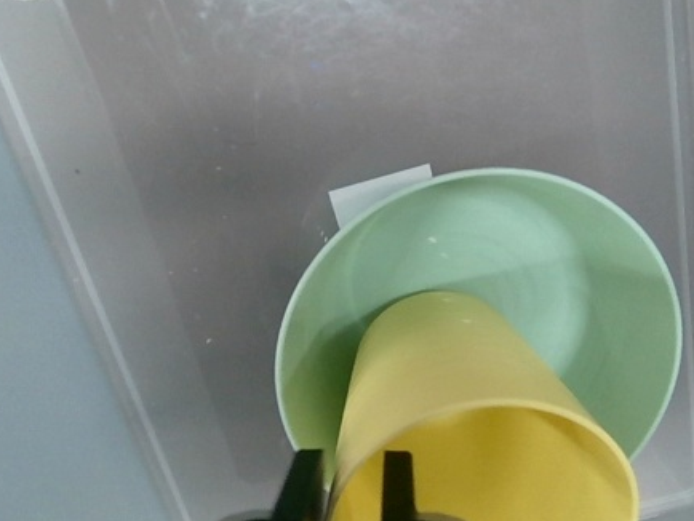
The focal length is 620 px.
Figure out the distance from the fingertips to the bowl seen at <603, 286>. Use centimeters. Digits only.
11.3

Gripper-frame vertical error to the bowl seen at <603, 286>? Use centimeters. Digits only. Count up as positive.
4.5

